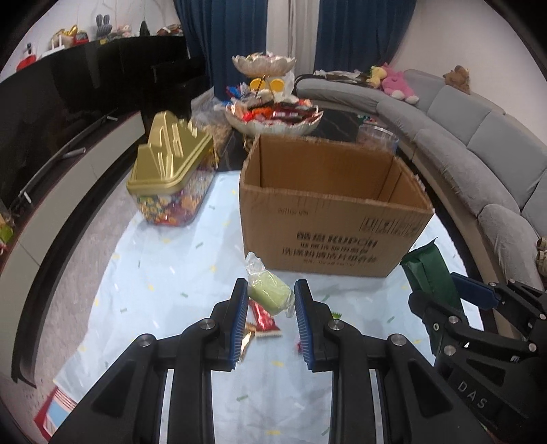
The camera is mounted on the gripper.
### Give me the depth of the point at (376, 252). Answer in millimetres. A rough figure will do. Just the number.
254

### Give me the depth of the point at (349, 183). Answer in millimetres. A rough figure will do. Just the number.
342

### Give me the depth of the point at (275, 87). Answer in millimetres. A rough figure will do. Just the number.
1018

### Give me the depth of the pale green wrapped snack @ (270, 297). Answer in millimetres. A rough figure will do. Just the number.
108

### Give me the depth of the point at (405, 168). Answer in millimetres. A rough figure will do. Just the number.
262

